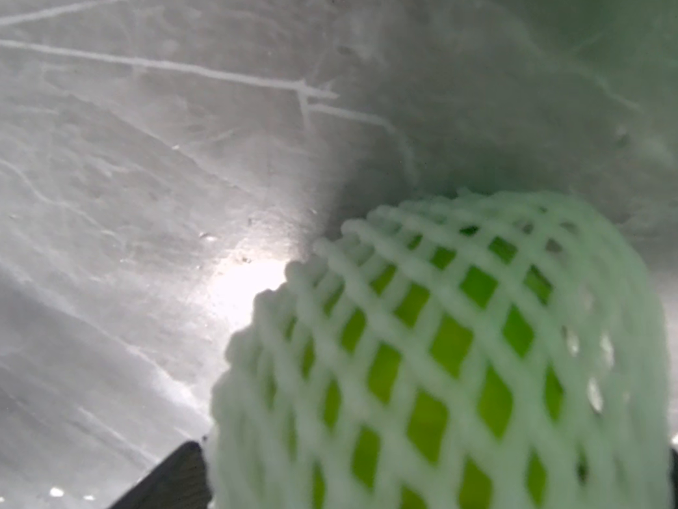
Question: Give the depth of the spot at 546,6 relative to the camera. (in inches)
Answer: 3.5 inches.

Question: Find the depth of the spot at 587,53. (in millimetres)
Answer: 91 millimetres.

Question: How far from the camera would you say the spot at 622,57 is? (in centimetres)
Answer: 9.0 centimetres.

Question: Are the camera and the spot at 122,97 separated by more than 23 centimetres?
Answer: No.

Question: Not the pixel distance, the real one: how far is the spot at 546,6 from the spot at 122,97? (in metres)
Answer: 0.105 metres.

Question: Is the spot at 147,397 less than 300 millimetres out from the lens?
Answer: Yes.

